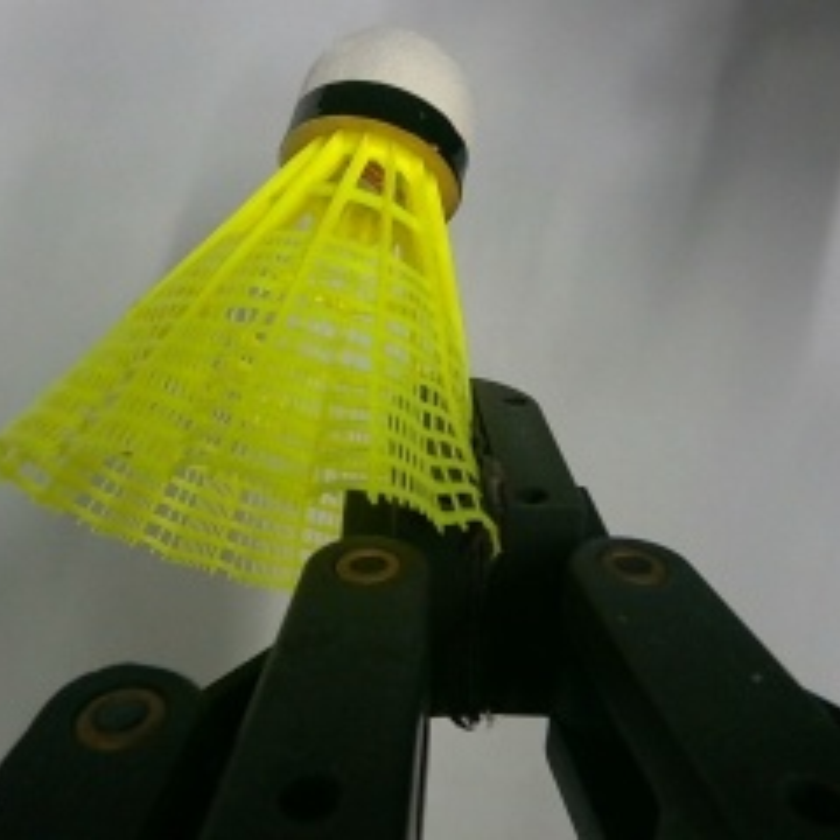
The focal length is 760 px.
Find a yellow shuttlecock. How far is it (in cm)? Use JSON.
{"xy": [264, 397], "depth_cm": 7.8}
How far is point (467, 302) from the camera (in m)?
0.187
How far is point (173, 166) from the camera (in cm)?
18.0
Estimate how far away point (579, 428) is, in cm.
18.8
